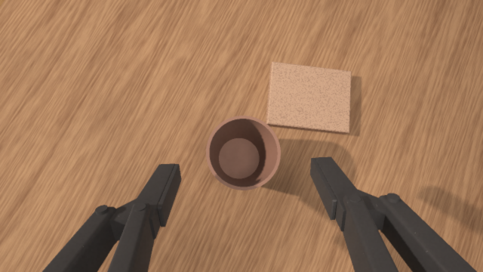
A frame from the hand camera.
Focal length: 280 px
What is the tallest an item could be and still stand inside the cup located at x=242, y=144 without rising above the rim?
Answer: 4.7 centimeters
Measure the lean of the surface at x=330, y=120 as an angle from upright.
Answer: 90 deg
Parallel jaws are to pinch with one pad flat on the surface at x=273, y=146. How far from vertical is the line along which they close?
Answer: 84 deg
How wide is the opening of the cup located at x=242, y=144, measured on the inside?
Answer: 4.3 centimeters
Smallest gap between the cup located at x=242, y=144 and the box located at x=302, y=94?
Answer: 1.6 centimeters
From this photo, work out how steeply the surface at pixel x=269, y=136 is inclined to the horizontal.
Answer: 84 deg
